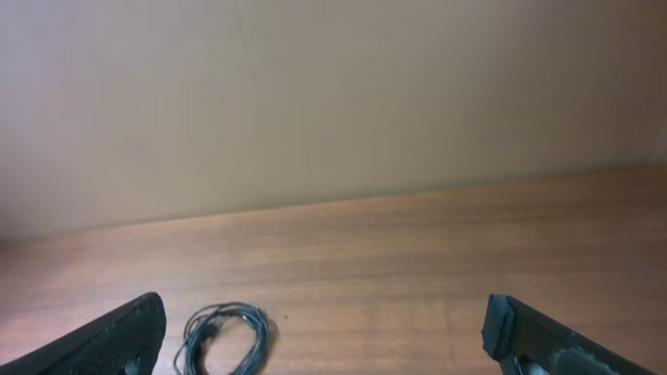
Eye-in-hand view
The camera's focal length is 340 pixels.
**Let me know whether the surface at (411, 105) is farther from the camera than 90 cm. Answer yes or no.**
no

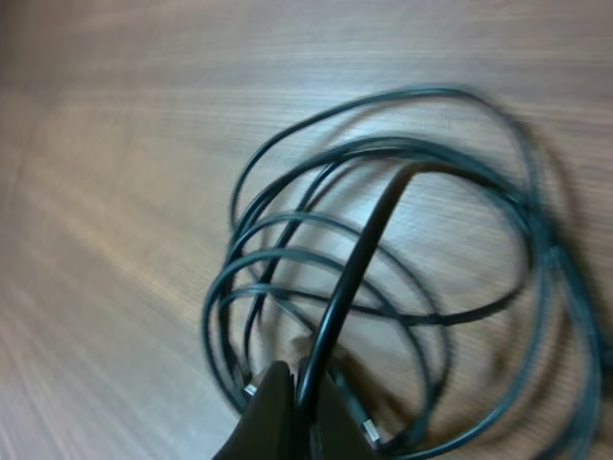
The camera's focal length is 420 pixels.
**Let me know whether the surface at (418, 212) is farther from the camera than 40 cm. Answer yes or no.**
no

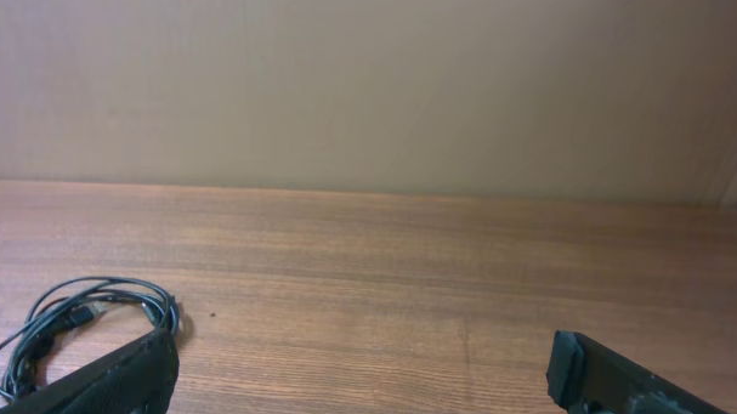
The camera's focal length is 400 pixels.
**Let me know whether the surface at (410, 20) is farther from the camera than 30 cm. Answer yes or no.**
yes

